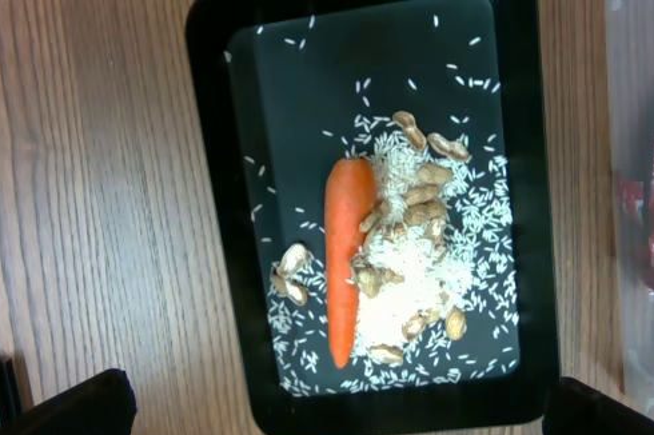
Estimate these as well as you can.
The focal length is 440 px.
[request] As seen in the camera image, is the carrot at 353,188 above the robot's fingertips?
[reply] Yes.
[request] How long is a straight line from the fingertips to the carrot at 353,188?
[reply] 17.3 centimeters, roughly.
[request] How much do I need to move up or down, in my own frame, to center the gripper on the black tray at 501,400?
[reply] Roughly 15.5 centimeters down.
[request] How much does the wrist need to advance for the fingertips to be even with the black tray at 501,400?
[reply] About 14.7 centimeters, forward only.
